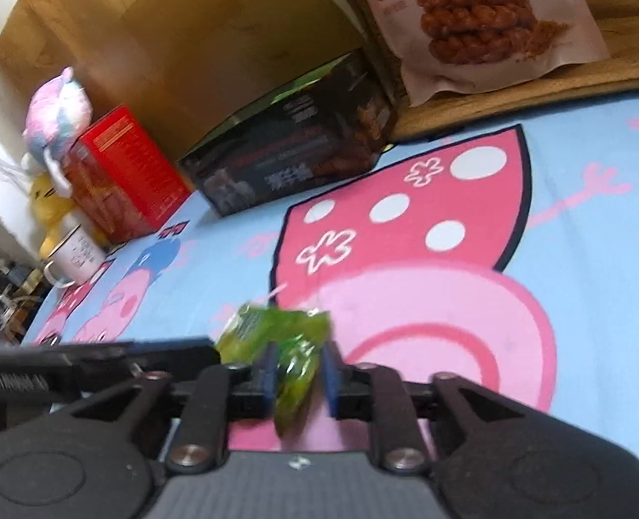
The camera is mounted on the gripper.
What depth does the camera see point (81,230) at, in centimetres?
It's about 56.7 centimetres away.

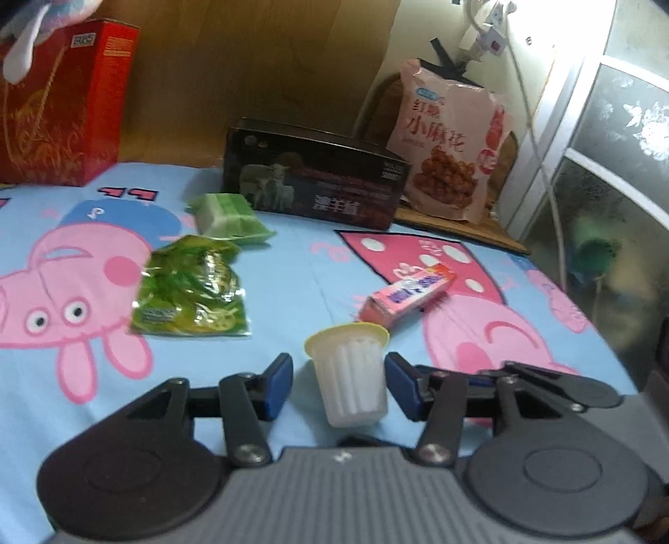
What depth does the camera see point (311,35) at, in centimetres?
It's about 32.4 centimetres away.

